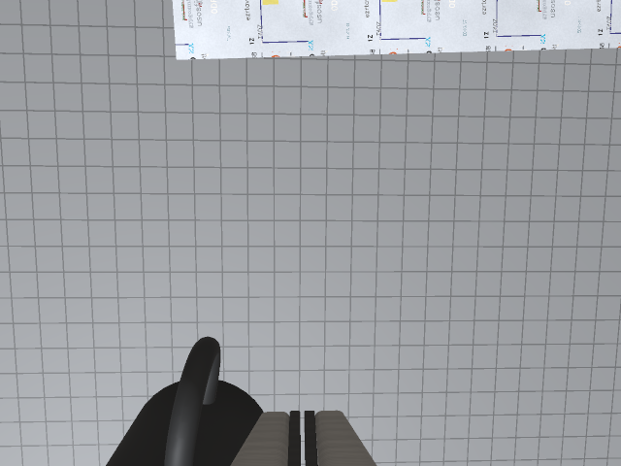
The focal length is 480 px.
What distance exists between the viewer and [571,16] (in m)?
0.226

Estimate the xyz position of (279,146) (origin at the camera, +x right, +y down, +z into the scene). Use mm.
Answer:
(-15, -41, 227)

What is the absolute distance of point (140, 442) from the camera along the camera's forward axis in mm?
186

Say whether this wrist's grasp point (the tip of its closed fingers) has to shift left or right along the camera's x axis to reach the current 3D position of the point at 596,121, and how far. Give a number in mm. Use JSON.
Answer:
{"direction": "right", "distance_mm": 141}

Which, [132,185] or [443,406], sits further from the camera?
[443,406]

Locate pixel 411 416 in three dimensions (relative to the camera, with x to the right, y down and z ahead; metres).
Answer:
(0.052, 0.094, 0.246)

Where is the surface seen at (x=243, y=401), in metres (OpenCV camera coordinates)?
(-0.033, 0.081, 0.230)

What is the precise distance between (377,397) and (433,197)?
0.346 ft

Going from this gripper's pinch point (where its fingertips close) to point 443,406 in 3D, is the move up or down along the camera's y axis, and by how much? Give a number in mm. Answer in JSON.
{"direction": "down", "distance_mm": 47}

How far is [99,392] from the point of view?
23.7 centimetres

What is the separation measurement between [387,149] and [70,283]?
0.546ft

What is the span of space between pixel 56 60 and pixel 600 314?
29.2cm

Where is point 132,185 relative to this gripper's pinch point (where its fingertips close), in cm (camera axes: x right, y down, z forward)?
(-8.3, -6.5, 11.9)

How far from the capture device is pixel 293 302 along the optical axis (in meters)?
0.236

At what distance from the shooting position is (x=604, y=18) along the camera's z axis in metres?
0.226

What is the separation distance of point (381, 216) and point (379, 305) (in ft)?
0.145

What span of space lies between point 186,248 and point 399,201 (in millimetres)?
106

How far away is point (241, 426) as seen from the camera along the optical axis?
20.9 cm

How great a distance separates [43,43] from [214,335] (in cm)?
15.7

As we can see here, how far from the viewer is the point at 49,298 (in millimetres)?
231

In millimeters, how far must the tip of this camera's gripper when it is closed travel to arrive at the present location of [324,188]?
139

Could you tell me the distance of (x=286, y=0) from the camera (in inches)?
8.63

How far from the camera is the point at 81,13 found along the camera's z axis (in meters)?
0.216
